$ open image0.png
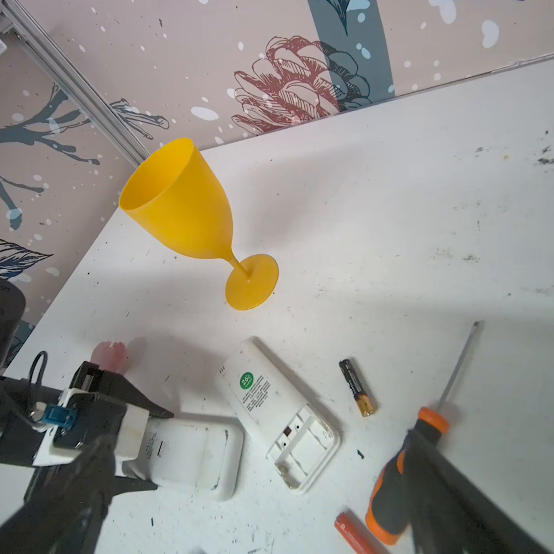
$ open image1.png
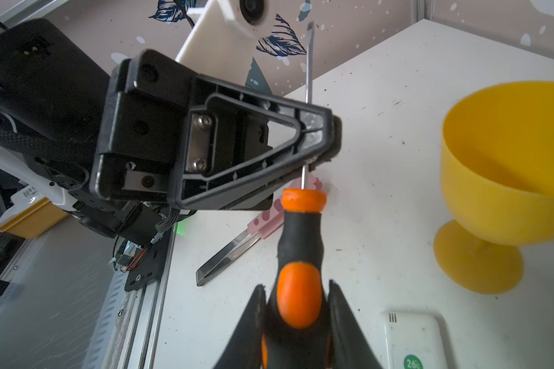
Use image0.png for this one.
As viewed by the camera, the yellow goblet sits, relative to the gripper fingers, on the left.
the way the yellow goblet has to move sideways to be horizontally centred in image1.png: left.
